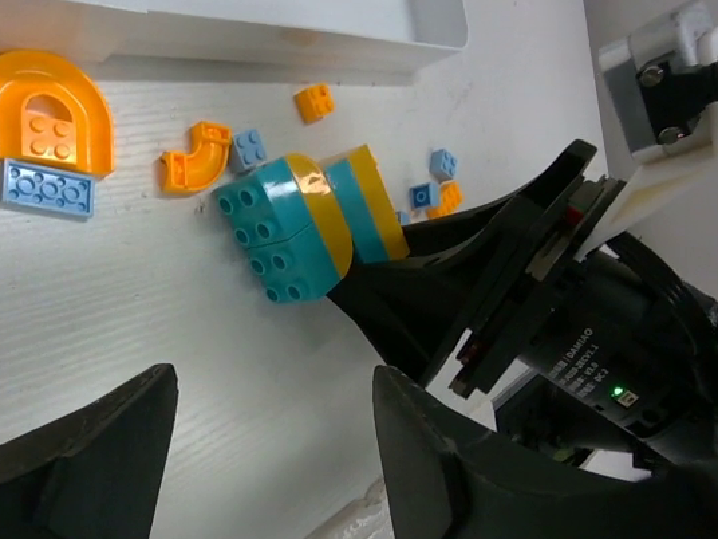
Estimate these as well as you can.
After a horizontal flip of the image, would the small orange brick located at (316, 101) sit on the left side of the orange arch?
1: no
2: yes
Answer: 2
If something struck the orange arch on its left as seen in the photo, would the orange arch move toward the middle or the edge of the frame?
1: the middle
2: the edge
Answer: 1
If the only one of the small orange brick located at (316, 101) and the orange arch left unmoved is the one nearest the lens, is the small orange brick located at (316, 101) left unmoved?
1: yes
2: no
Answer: 2
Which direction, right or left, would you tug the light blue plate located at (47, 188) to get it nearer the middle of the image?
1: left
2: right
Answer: 2
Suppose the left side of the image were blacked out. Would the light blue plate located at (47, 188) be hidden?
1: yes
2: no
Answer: 1
